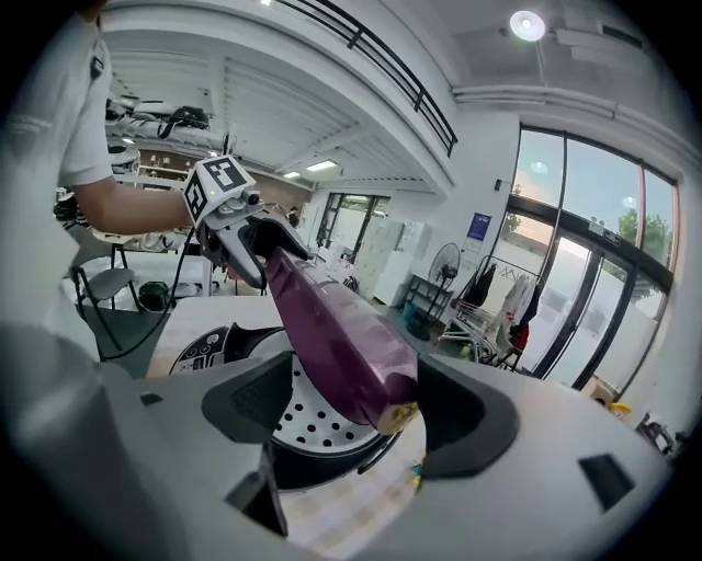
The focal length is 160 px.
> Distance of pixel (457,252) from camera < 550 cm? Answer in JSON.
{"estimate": true}
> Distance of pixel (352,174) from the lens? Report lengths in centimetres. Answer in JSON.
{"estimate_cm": 437.0}
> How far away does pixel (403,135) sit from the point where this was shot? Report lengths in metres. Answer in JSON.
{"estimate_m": 1.682}
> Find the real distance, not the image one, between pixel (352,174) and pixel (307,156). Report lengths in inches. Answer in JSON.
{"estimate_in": 60.3}
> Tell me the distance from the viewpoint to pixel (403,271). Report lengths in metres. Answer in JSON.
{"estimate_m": 3.011}
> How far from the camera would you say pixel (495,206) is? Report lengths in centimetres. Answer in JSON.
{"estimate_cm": 219.0}
